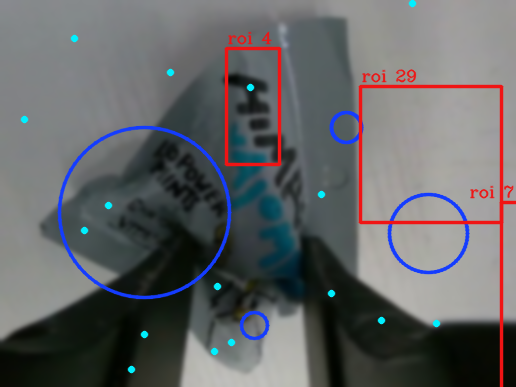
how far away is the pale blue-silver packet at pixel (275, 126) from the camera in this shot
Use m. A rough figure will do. 0.12
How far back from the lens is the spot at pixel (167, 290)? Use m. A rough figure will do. 0.11
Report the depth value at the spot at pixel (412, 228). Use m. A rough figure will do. 0.15
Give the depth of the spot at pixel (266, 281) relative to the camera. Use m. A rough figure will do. 0.14
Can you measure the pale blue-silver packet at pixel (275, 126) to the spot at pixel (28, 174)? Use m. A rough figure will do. 0.08
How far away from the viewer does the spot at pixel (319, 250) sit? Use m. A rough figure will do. 0.13
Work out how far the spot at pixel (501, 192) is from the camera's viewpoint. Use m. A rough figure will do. 0.15
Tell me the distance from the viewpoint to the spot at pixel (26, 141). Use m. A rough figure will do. 0.14
